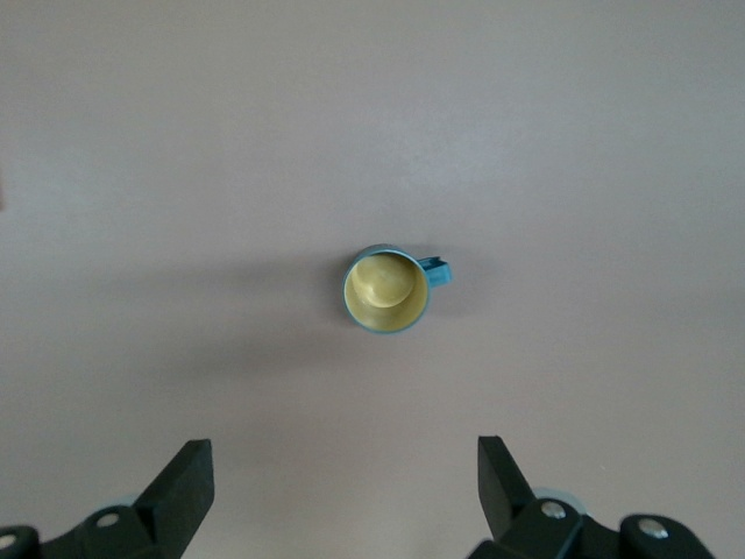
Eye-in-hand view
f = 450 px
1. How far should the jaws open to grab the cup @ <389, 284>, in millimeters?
Around 96 mm across.
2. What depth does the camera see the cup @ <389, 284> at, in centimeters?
52.0 cm.
